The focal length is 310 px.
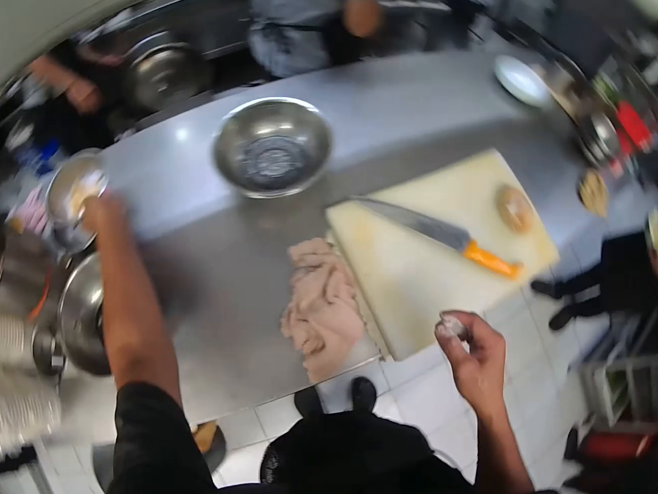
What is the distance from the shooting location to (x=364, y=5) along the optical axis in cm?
54.2

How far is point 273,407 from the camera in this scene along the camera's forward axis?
1206 millimetres

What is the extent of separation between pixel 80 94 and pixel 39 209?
431mm

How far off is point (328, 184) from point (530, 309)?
1416 millimetres

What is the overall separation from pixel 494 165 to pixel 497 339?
18.87 inches

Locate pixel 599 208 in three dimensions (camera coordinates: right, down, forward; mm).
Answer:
(826, -110, 658)

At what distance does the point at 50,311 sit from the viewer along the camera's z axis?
1.240 ft

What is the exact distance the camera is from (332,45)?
71.3cm

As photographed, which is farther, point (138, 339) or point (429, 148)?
point (429, 148)

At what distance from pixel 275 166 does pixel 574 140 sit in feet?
3.259

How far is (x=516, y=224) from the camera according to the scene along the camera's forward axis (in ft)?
1.786

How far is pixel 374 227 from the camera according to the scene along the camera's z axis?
55.5cm

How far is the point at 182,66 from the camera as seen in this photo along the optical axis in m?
1.045

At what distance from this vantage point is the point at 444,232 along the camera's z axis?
0.551 m

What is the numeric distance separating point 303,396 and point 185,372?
876 mm

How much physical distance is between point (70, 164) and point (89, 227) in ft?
0.806

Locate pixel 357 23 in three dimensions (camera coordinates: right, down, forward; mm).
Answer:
(75, -529, 590)

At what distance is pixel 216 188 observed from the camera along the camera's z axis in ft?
2.093

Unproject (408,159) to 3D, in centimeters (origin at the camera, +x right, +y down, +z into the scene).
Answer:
(18.6, -20.1, 68.0)
